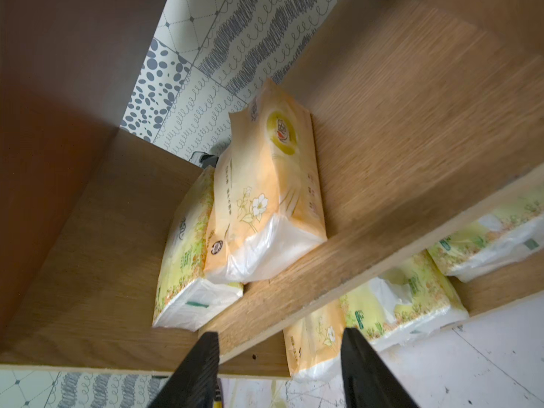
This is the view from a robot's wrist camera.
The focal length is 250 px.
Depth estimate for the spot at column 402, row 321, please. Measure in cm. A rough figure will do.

20cm

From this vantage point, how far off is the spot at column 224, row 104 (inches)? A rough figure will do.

21in

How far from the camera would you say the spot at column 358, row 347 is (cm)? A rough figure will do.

8cm

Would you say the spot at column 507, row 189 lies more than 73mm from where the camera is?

yes

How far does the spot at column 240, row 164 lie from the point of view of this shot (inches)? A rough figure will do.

7in

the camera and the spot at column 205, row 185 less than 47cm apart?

yes

